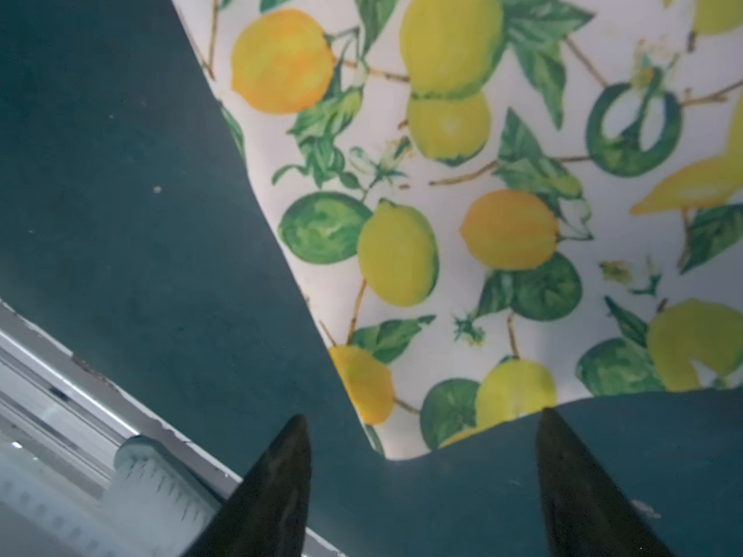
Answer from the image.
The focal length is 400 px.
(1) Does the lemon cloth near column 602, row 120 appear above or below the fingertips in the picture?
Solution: In the picture, the lemon cloth near column 602, row 120 is above the fingertips.
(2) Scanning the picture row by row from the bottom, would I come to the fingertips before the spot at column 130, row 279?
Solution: Yes.
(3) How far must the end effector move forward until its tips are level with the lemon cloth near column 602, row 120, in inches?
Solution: Around 1.2 in forward.
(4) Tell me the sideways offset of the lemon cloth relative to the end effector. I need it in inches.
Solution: Looks like 1.7 in to the right.
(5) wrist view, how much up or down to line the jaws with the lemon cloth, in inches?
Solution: Shift 2.6 in up to line up.
